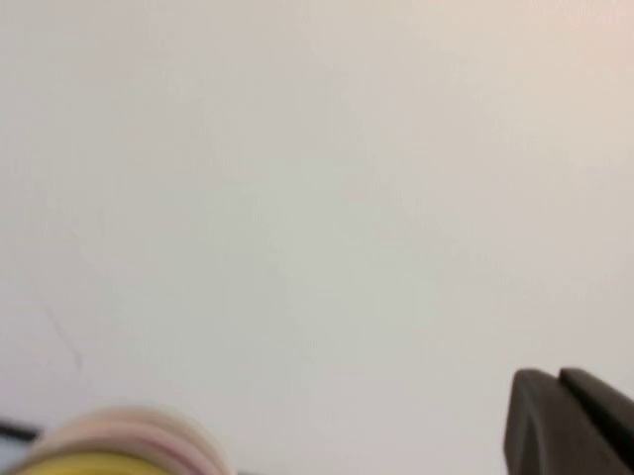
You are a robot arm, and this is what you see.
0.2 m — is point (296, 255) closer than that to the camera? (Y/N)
N.
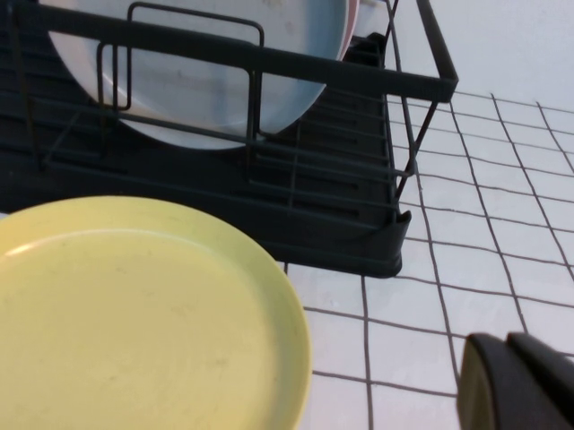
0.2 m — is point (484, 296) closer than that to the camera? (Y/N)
N.
